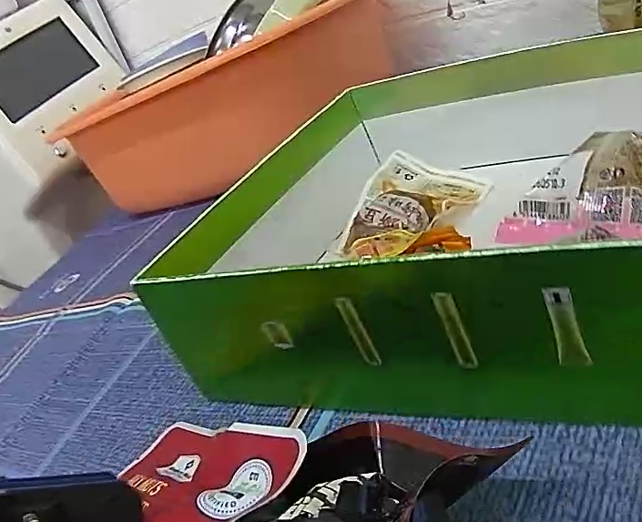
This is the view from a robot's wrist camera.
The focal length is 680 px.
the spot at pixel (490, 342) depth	8 in
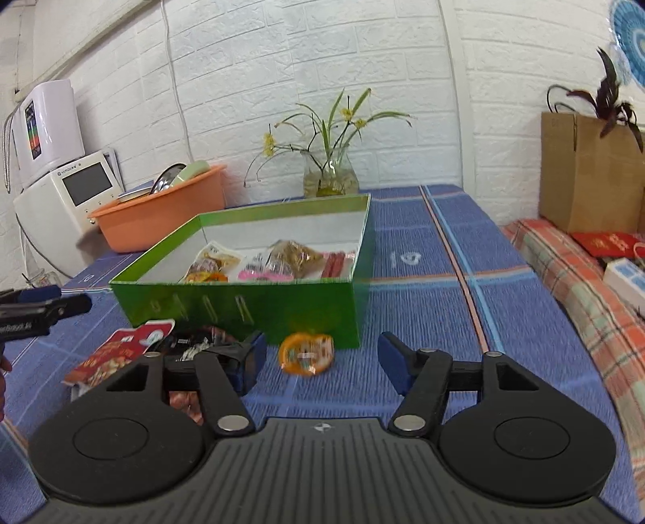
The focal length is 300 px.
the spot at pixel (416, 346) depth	9 in
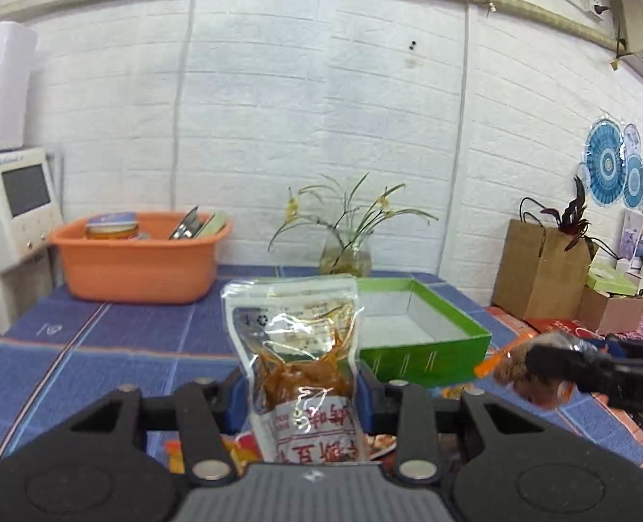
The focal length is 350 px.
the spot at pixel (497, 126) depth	32 in
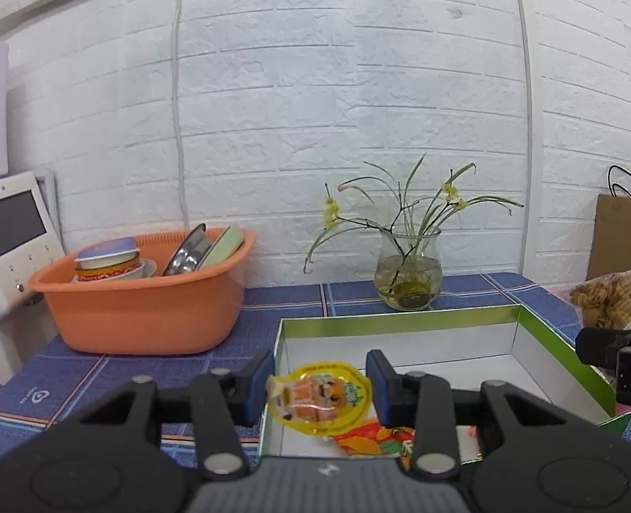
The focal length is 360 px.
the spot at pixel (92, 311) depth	15 in
